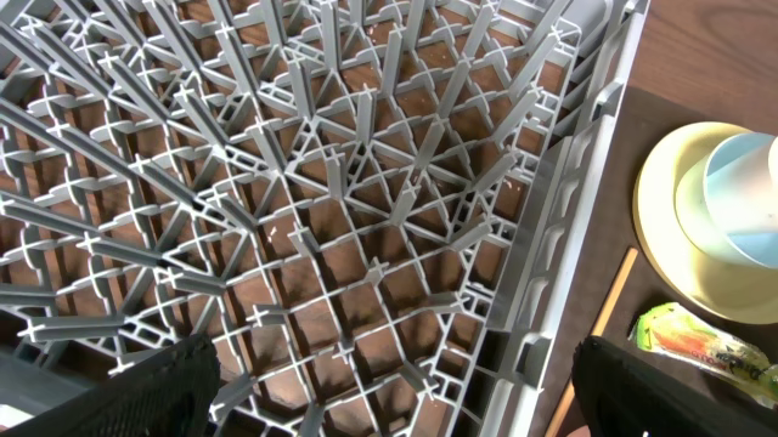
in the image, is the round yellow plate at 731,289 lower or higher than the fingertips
higher
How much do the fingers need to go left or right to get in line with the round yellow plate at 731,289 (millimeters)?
304 millimeters right
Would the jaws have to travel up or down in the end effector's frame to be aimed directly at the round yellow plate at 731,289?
down
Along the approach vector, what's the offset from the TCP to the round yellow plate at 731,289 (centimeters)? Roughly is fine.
22 centimeters
